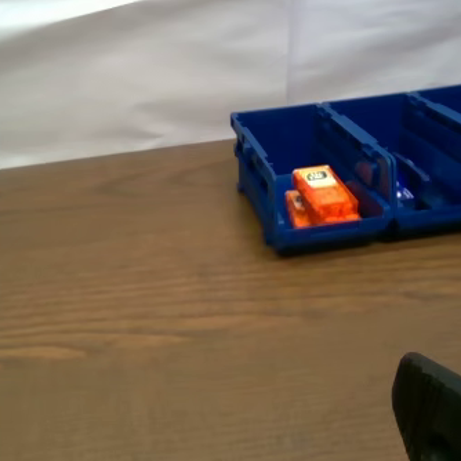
Input: please estimate depth for the blue tray located at [443, 141]
A: 26.6 centimeters B: 68.1 centimeters C: 42.6 centimeters D: 108.9 centimeters
Output: C: 42.6 centimeters
Input: how much distance between gripper fingers and the orange box located at [330, 200]
A: 32.2 centimeters B: 60.6 centimeters
Output: A: 32.2 centimeters
Input: Should the hand be moved left or right to match up with the blue tray located at [443, 141]?
A: right B: left
Output: A: right
